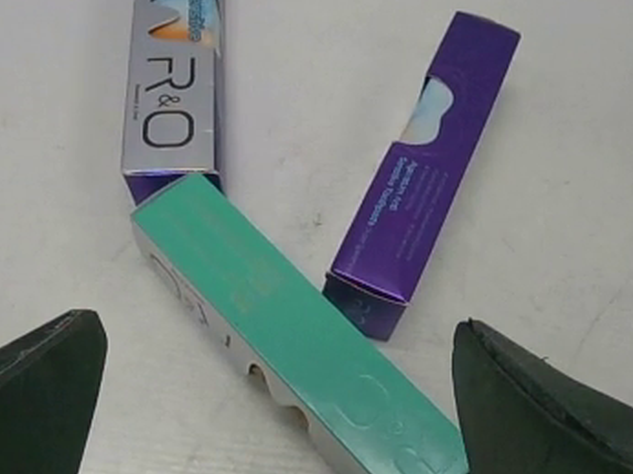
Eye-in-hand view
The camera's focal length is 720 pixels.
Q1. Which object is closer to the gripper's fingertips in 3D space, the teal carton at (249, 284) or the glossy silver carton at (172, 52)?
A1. The teal carton

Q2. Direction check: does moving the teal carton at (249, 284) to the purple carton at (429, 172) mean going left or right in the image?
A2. Right

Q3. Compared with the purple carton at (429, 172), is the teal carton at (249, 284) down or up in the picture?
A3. Down

